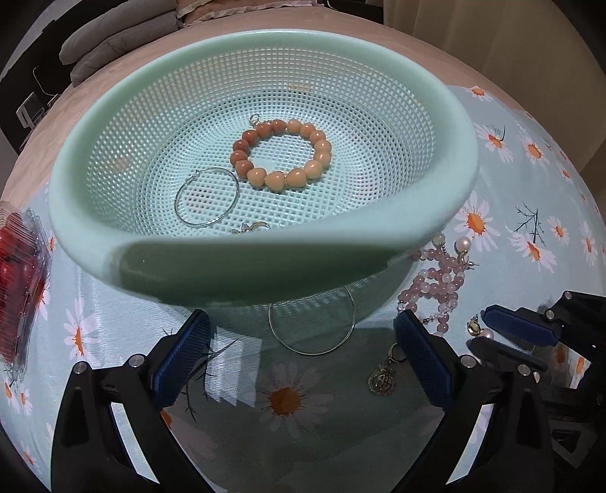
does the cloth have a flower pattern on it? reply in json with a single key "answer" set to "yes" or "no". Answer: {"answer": "yes"}
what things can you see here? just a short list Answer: basket, bracelets, beaded jewelry, small charm, flowery cloth, plastic pack with red things, grey cushions, gripper
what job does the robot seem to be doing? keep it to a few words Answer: putting jewelry into a basket
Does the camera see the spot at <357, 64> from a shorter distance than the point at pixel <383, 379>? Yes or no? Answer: no
